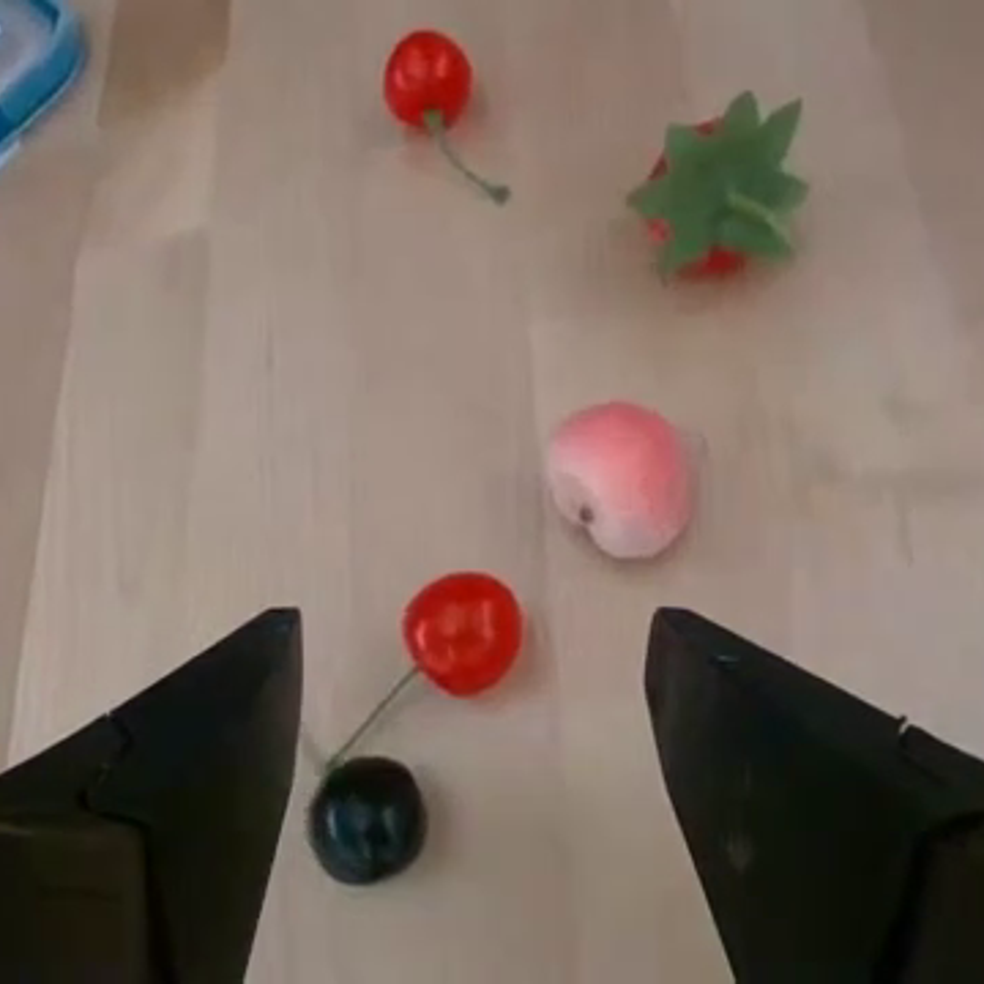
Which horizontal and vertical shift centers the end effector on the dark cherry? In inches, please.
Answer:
left by 0.7 / down by 2.5
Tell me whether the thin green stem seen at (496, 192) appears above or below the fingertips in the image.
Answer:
above
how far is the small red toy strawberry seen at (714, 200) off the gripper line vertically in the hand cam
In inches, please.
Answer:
up by 2.0
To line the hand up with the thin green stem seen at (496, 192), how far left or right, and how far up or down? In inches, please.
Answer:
right by 0.6 / up by 2.1
